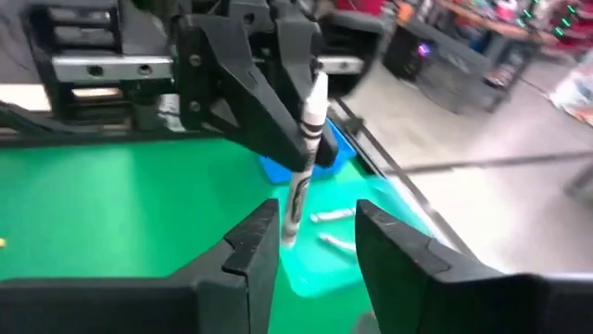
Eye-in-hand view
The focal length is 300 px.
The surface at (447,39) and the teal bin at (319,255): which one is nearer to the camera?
teal bin at (319,255)

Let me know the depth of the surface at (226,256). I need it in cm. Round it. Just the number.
7

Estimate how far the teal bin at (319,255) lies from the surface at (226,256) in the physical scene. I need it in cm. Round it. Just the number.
35

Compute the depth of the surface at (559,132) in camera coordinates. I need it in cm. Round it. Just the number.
325

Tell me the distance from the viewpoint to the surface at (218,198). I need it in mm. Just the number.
439

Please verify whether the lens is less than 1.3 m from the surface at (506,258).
no

